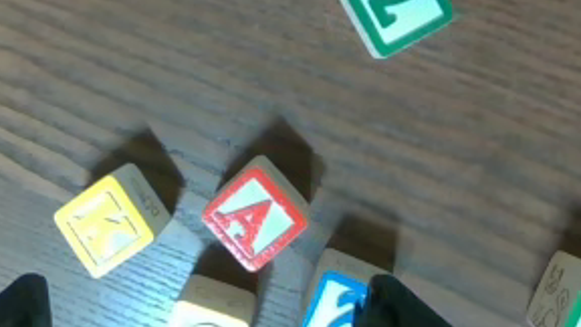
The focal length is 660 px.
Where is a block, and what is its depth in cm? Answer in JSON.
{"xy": [257, 212], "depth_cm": 24.0}
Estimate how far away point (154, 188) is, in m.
0.28
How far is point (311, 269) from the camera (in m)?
0.27
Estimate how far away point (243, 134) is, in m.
0.27
